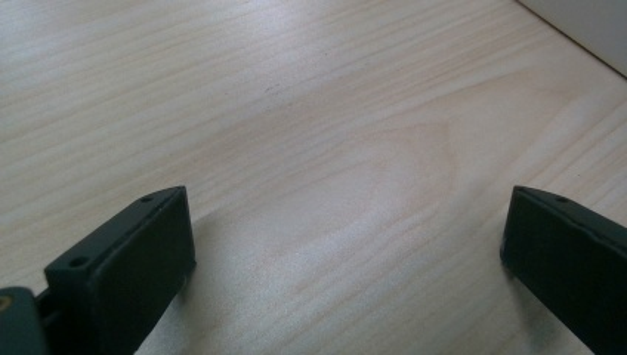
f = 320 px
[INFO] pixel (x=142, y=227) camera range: 7.1 centimetres
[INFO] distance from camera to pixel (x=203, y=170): 13.9 centimetres
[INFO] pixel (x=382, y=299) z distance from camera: 11.8 centimetres
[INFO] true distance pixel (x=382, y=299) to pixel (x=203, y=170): 9.0 centimetres
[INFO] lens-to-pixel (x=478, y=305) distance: 11.8 centimetres
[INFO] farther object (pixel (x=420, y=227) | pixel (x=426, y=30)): Pixel (x=426, y=30)
